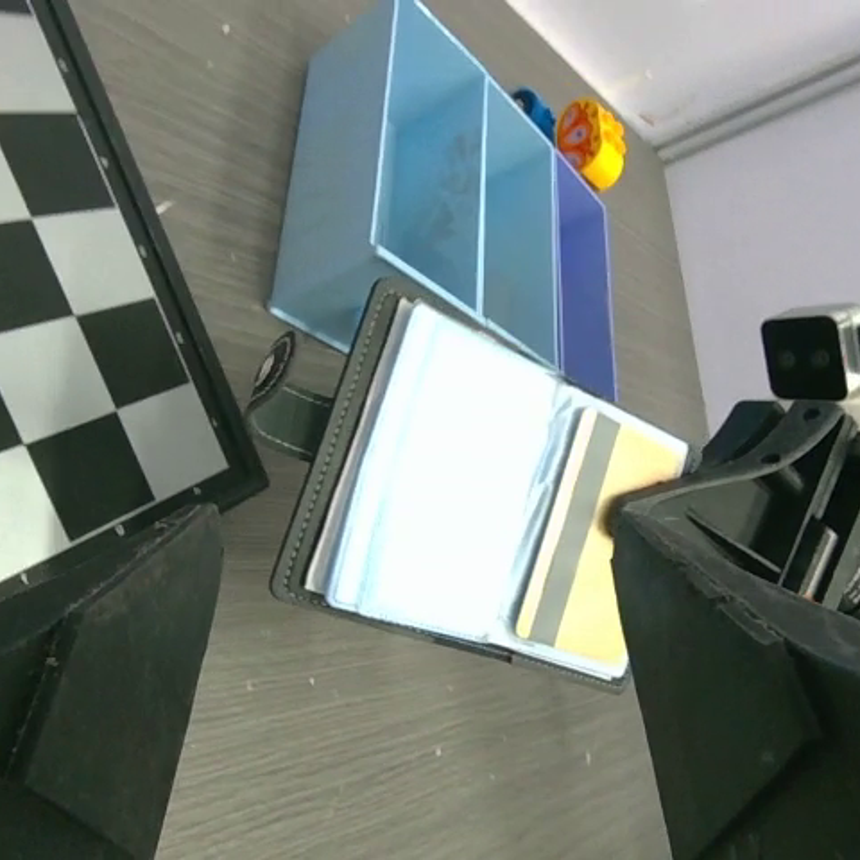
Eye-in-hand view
Query: Does the gold-orange credit card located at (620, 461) lie on the left-hand or right-hand side of the gripper?
Options: left | right
Result: right
Query: How far does the hand have to reach forward to get level with the gold-orange credit card?
Options: 42.6 centimetres | 20.0 centimetres | 9.3 centimetres
Result: 9.3 centimetres
